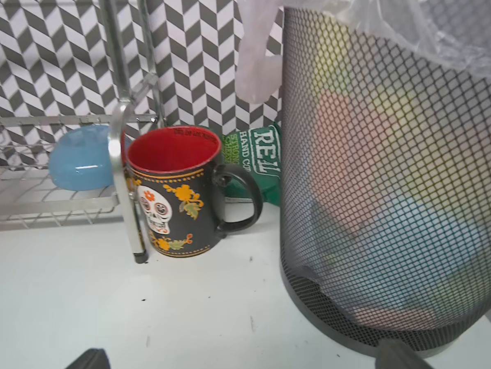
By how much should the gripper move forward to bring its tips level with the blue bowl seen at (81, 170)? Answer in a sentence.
Along where the gripper points, the separation between its tips and the blue bowl seen at (81, 170) is 23.5 cm.
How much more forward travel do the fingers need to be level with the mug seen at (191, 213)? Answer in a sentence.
The gripper's remaining advance to be level with the mug seen at (191, 213) is 17.8 cm.
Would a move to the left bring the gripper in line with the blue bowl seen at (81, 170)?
yes
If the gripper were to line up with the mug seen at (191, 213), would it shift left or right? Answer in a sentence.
Compared with the jaws, the mug seen at (191, 213) is off to the left.
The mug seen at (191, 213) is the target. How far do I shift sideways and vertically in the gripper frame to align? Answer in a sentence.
In the gripper's own frame, pointing the fingers straight at the mug seen at (191, 213) calls for a shift of 2.3 cm to the left and 5.3 cm down.
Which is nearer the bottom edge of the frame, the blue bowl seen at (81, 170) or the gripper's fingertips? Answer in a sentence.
The gripper's fingertips are closer to the bottom edge than the blue bowl seen at (81, 170).
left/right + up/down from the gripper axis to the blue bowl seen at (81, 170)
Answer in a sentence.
The in-plane displacement from the gripper axis to the blue bowl seen at (81, 170) amounts to 15.6 cm to the left and 3.4 cm down.
